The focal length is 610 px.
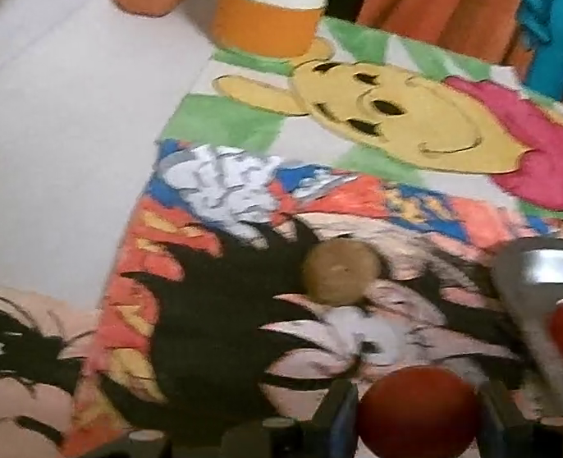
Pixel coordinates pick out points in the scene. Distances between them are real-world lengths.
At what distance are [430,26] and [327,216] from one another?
1.719 ft

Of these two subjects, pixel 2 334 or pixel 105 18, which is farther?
pixel 105 18

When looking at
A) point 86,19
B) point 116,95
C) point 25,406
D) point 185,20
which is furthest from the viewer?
point 185,20

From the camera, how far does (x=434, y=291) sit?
26.8 cm

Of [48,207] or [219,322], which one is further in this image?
[48,207]

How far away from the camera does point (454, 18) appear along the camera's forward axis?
28.13 inches

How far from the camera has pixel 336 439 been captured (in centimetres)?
11.6

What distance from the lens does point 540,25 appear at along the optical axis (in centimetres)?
70.2

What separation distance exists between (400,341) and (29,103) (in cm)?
23.3

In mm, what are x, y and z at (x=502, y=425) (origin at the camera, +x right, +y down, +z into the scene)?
(41, 38, 106)

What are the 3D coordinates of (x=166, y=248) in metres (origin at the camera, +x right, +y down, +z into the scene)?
(-0.048, 0.008, 0.248)

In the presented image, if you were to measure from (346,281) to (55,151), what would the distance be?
0.16 meters

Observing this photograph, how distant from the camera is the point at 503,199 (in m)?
0.34

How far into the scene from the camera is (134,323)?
211 mm

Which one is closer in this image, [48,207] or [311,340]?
[311,340]

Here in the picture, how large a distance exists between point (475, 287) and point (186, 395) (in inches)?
5.96

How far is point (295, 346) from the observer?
220 millimetres

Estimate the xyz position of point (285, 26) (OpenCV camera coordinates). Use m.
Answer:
(-0.001, -0.143, 0.420)

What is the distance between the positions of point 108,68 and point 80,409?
24.9cm

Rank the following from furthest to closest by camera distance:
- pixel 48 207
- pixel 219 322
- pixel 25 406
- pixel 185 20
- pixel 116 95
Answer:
pixel 185 20 → pixel 116 95 → pixel 48 207 → pixel 219 322 → pixel 25 406

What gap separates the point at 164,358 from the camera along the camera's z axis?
0.20m

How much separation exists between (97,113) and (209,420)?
198mm

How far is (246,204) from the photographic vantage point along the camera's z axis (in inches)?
11.36
